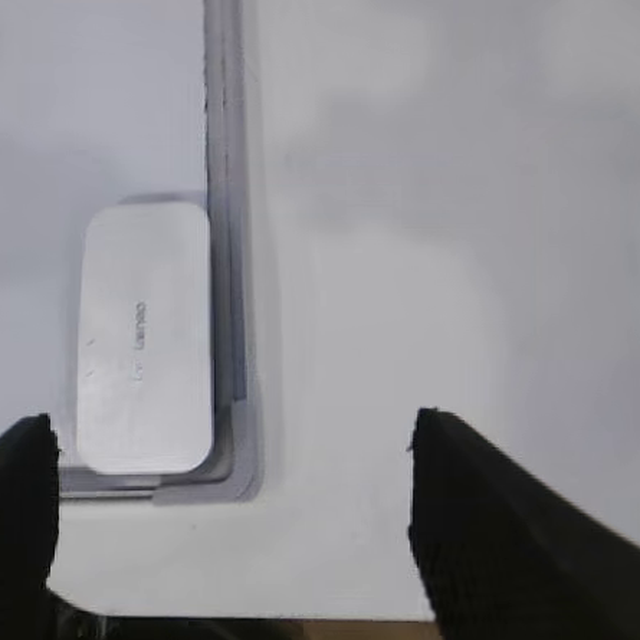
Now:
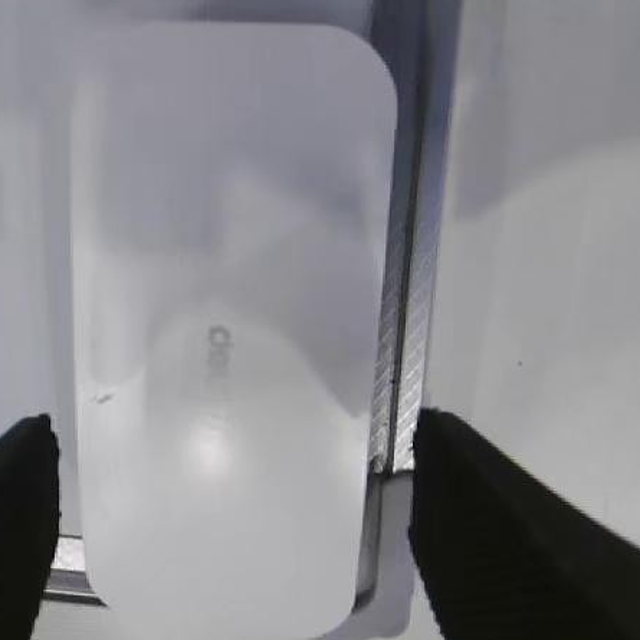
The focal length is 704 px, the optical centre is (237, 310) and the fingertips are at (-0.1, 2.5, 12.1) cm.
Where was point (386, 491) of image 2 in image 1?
[233, 406]
